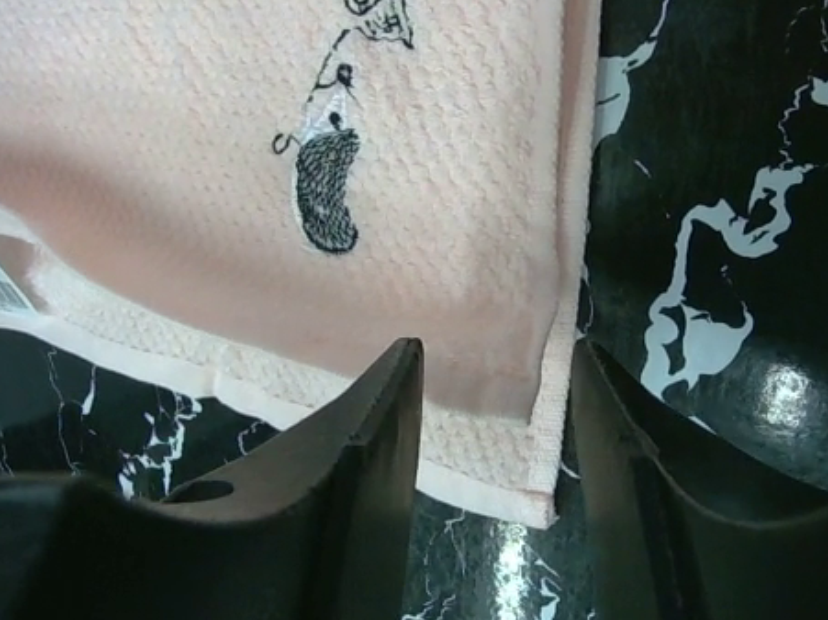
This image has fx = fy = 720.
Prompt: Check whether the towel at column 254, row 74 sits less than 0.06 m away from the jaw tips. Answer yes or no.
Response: no

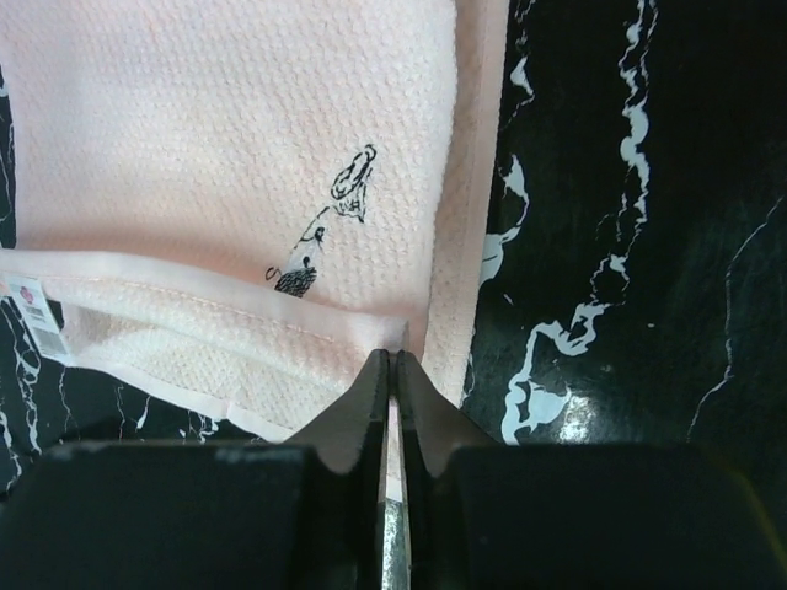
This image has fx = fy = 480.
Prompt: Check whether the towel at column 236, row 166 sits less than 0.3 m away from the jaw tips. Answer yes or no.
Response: yes

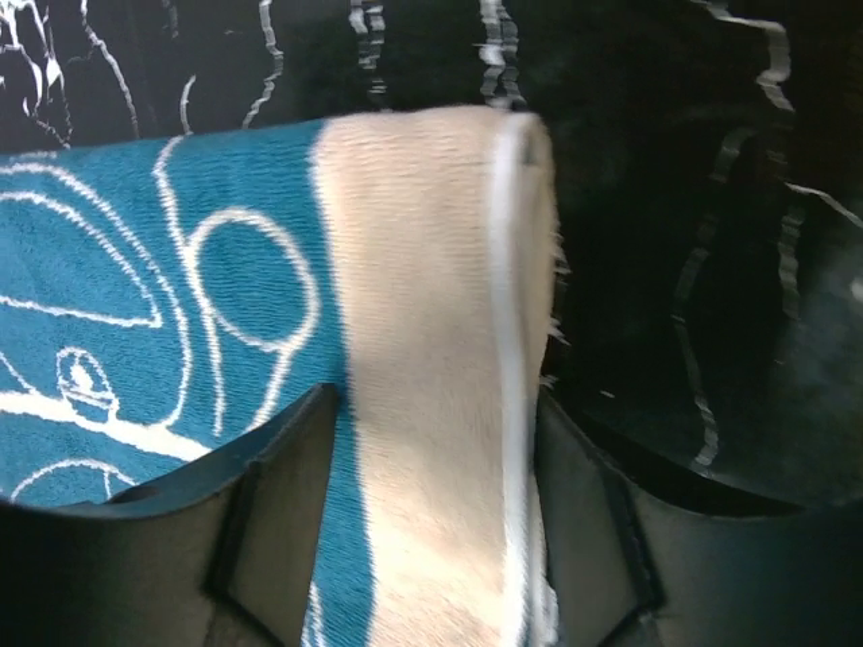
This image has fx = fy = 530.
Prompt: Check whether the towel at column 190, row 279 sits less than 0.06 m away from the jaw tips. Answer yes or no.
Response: no

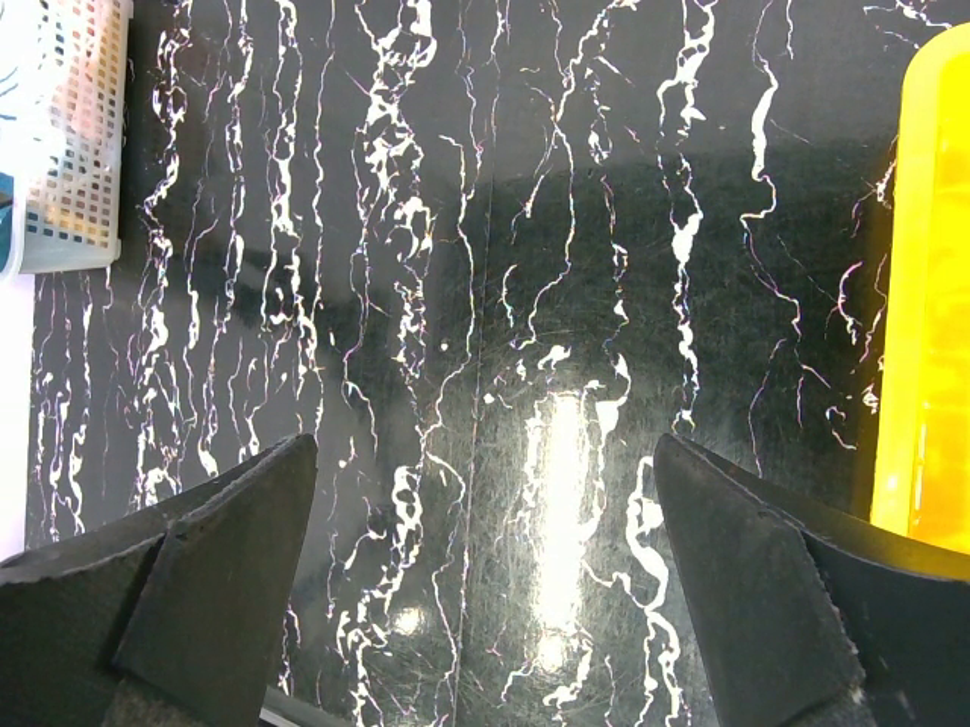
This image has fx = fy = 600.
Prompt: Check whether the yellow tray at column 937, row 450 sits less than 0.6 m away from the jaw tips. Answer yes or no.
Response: yes

